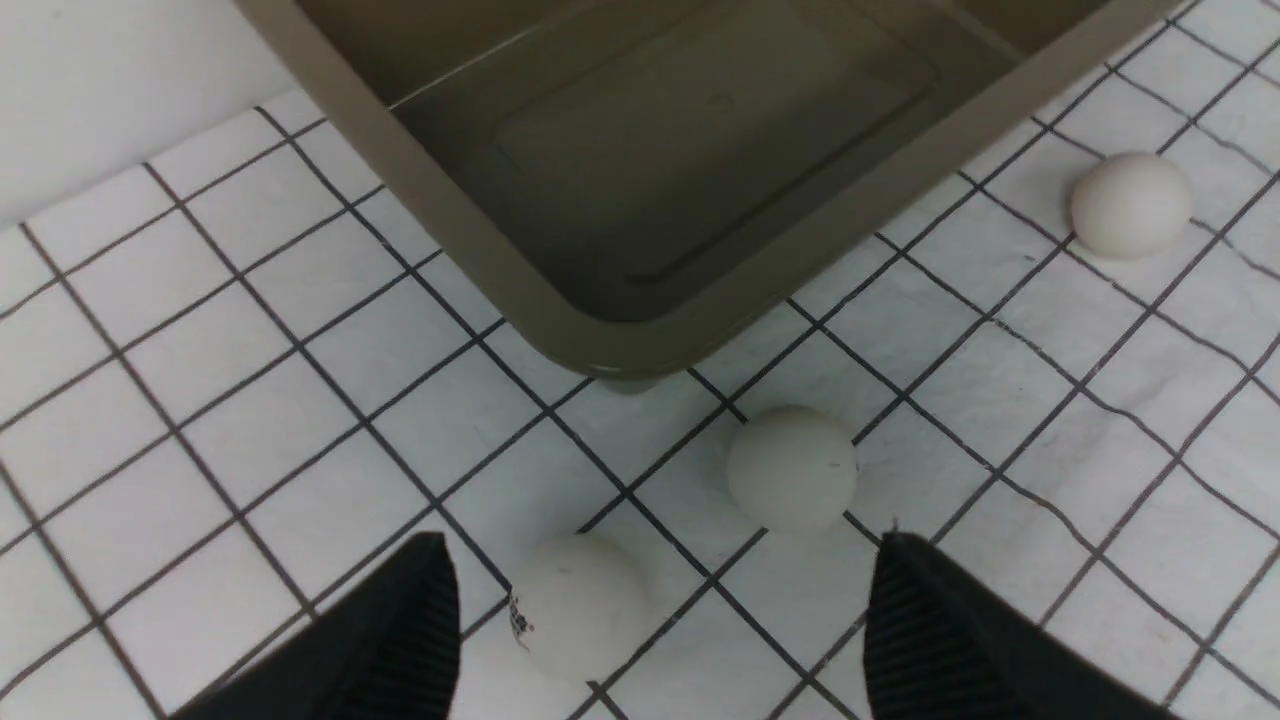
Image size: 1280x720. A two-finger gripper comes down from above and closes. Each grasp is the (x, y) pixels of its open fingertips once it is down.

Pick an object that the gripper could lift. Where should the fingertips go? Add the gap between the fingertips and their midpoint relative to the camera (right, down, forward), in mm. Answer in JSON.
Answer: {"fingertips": [[701, 439], [871, 531]], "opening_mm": 62, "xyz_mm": [46, 37, 297]}

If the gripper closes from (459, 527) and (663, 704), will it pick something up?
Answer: No

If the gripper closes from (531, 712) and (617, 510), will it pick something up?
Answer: Yes

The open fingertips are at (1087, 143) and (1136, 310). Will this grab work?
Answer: Yes

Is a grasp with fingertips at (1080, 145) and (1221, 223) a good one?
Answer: No

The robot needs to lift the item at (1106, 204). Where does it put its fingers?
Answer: [[1048, 179], [1189, 267]]

